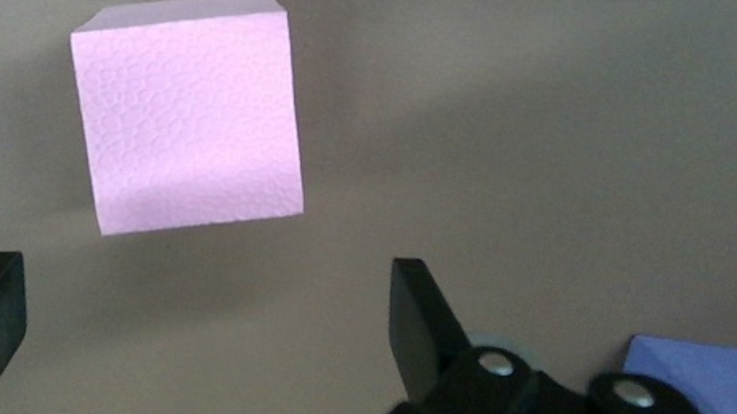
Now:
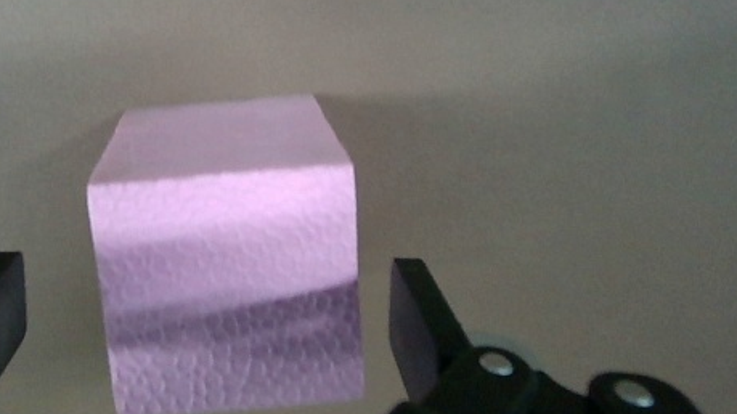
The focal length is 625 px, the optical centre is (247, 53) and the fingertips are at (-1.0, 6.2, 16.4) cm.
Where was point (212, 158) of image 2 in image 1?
[174, 15]
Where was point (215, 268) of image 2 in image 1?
[175, 101]
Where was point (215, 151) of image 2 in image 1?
[177, 13]
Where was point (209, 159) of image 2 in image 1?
[171, 16]
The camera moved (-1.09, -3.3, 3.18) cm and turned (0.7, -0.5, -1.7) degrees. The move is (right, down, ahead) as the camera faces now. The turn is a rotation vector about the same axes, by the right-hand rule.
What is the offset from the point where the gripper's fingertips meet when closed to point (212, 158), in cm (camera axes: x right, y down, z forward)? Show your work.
In image 1: (174, 15)
Lens distortion: small
Without the rotation = (174, 15) rotated by (-0.7, 0.5, 1.7) degrees = (181, 21)
Disparity in y = 21 - 158 = -137 px
Pixels from centre = 21 - 53 = -32 px
Depth = (focal length * move down - pixels from centre * move ahead) / disparity = (625 * (-3.3) - (-32) * 3.18) / (-137) = (-2062.5 - (-101.76)) / (-137) = -1960.74 / (-137) = 14.3 cm
Right of the camera = (x - centre x) * depth / focal length = (212 - 247) * 14.3 / 625 = -0.8 cm
Down from the camera = (y - centre y) * depth / focal length = (158 - 53) * 14.3 / 625 = 2.4 cm
Offset = (right, down, depth) - fingertips = (-0.8, 2.4, 14.3) - (-1.0, 6.2, 16.4) = (0.2, -3.8, -2.1) cm
Would the fingertips close on that exact spot? no
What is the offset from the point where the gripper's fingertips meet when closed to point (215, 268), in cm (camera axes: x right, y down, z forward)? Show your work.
In image 1: (175, 101)
Lens distortion: small
Without the rotation = (175, 101) rotated by (-0.7, 0.5, 1.7) degrees = (179, 107)
Disparity in y = 107 - 268 = -161 px
Pixels from centre = 107 - 53 = 54 px
Depth = (focal length * move down - pixels from centre * move ahead) / disparity = (625 * (-3.3) - 54 * 3.18) / (-161) = (-2062.5 - 171.72) / (-161) = -2234.22 / (-161) = 13.9 cm
Right of the camera = (x - centre x) * depth / focal length = (215 - 247) * 13.9 / 625 = -0.7 cm
Down from the camera = (y - centre y) * depth / focal length = (268 - 53) * 13.9 / 625 = 4.8 cm
Offset = (right, down, depth) - fingertips = (-0.7, 4.8, 13.9) - (-1.0, 6.2, 16.4) = (0.3, -1.4, -2.5) cm
Would the fingertips close on that exact spot? maybe
